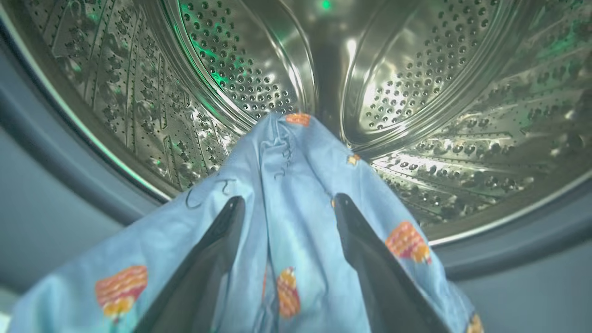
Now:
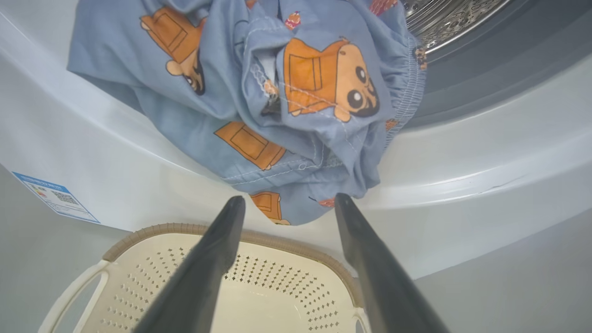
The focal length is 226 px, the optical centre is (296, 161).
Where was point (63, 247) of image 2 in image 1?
out of view
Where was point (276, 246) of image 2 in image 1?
out of view
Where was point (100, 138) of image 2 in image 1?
out of view
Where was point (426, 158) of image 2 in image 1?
out of view
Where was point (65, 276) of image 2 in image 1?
out of view
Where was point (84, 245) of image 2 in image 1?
out of view
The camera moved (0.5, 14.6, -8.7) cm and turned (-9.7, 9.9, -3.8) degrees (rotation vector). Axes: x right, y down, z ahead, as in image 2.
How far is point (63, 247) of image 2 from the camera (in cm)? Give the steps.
Match in image 1: out of view, so can't triangulate
Estimated depth ≈ 29.1 cm
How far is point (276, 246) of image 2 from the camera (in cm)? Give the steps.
Match in image 1: out of view, so can't triangulate
Estimated depth ≈ 26.4 cm
